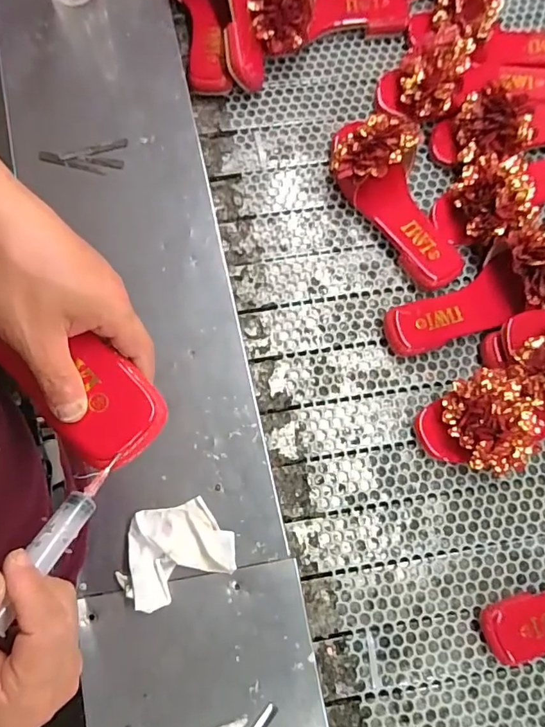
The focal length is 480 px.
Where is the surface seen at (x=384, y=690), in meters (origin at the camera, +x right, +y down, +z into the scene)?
(0.122, 0.360, 0.491)

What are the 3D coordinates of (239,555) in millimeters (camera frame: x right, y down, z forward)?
(-37, 211, 493)

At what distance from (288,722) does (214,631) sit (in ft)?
0.383

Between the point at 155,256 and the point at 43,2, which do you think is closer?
the point at 155,256

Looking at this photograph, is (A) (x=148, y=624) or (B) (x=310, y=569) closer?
(A) (x=148, y=624)

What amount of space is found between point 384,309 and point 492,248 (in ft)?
0.475

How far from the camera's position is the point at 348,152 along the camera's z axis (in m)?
0.648

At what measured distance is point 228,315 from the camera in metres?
0.572

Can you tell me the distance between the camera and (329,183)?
2.257 feet

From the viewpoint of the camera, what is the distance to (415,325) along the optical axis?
0.606m

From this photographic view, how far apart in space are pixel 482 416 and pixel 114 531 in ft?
1.385

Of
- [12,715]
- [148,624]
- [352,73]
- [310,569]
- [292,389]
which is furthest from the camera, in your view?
[352,73]

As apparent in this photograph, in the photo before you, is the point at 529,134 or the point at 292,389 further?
the point at 529,134

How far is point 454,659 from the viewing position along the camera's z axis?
1.670 feet

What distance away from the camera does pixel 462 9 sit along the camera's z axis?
0.733m

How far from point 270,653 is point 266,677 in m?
0.023

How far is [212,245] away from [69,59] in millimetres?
333

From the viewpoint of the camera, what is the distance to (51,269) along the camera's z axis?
250mm

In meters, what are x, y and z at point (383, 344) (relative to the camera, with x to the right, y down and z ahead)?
(0.136, -0.018, 0.622)

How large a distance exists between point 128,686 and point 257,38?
0.827 m

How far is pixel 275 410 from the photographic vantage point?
58.1 centimetres

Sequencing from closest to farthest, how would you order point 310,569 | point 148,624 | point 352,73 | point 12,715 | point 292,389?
point 12,715 < point 148,624 < point 310,569 < point 292,389 < point 352,73

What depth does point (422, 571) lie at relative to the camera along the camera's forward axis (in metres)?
0.535
